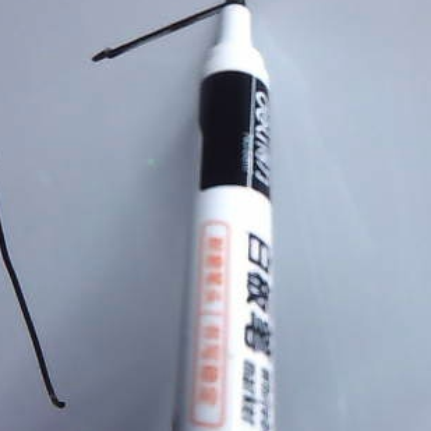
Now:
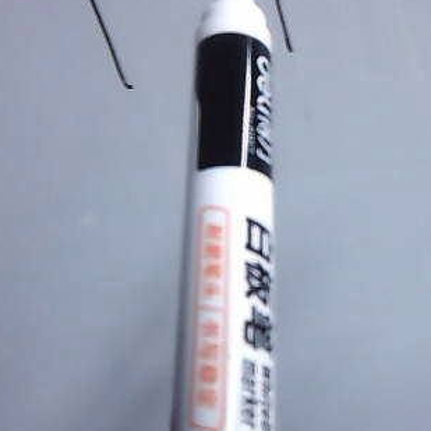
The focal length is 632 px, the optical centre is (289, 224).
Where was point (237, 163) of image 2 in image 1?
moved
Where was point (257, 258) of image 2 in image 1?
moved
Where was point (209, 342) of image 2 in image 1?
moved
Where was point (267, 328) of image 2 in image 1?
on the gripper
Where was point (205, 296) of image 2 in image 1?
moved
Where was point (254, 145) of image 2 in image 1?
moved
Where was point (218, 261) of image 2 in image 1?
moved
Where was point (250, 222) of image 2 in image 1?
moved
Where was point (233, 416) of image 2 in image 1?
moved
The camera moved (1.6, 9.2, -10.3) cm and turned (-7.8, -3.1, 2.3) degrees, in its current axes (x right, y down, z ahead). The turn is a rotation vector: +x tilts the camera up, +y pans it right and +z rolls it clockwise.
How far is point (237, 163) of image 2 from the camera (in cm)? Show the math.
Same point in image 1: it moved, so can't triangulate
Estimated depth ≈ 9.4 cm
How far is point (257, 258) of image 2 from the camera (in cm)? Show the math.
Same point in image 1: it moved, so can't triangulate
Estimated depth ≈ 9.0 cm
